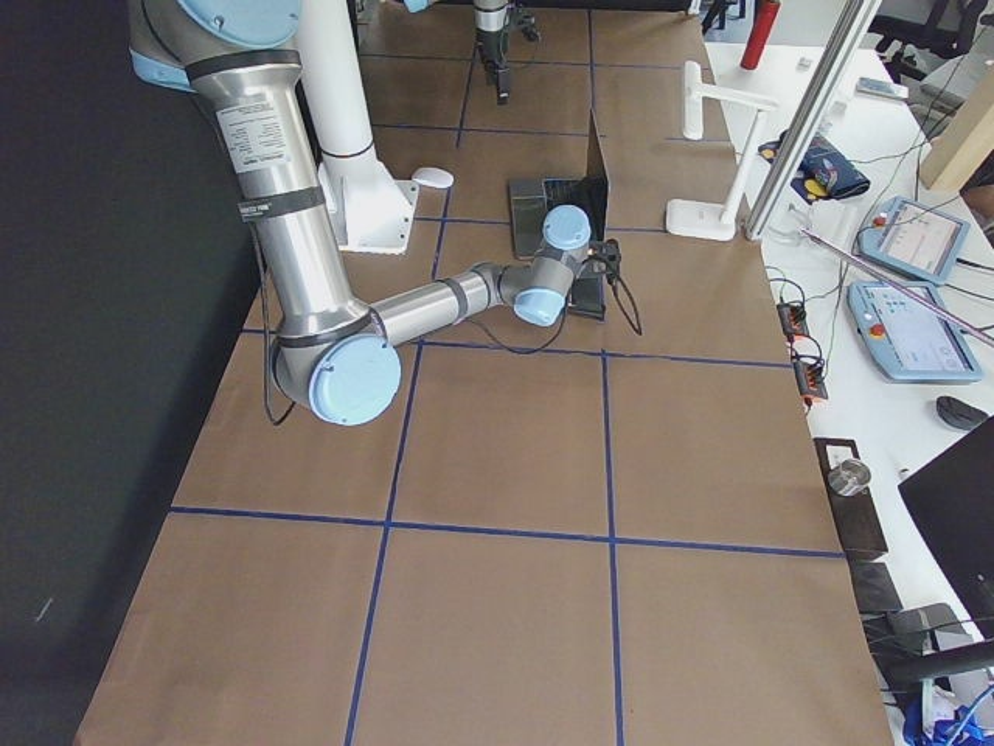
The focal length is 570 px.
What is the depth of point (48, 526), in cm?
87.4
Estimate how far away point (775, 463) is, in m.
1.09
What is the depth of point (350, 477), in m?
1.07
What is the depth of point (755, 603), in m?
0.95
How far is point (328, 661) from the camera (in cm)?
89.9
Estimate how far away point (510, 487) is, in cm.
106.2
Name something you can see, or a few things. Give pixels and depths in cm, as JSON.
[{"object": "black monitor", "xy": [949, 501], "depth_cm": 90.1}, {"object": "thin metal rod", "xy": [867, 264], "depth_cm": 150.8}, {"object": "white desk lamp", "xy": [687, 219], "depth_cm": 145.1}, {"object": "black desk mouse", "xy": [952, 411], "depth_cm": 124.9}, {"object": "white computer mouse", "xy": [437, 177], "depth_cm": 154.7}, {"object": "metal cup", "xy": [851, 476], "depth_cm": 108.9}]
